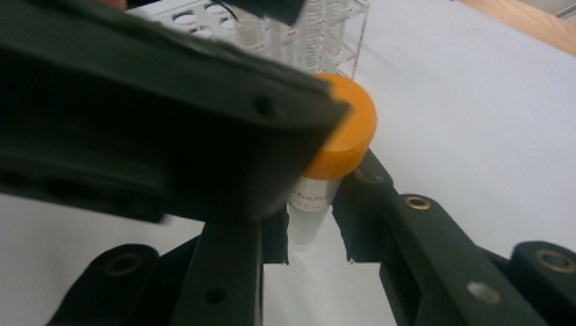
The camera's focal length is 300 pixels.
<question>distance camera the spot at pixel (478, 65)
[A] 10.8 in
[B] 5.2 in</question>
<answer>A</answer>
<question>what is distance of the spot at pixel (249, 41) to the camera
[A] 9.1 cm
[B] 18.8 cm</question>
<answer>B</answer>
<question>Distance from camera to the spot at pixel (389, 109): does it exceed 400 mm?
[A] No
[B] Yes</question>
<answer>A</answer>
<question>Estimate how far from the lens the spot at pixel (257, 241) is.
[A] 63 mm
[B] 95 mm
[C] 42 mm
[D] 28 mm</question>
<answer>A</answer>
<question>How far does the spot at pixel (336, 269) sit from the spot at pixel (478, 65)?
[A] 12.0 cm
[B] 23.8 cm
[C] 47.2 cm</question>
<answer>B</answer>
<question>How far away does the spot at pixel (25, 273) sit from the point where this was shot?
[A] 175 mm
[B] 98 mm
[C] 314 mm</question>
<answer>A</answer>
